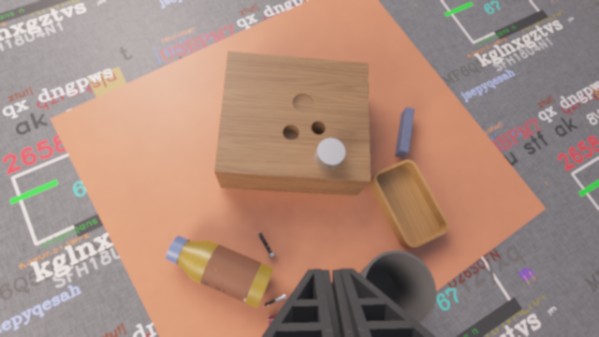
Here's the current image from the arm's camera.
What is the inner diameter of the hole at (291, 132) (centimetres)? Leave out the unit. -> 2
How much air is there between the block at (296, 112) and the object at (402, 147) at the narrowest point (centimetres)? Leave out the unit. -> 5
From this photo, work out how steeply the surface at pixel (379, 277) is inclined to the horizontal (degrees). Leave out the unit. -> 0
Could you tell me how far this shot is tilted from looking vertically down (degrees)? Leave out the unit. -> 19
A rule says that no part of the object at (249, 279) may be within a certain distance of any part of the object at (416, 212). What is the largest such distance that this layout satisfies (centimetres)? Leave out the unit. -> 16
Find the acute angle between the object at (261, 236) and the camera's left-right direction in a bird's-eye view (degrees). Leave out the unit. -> 59
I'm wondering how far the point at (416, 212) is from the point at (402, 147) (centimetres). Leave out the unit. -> 9
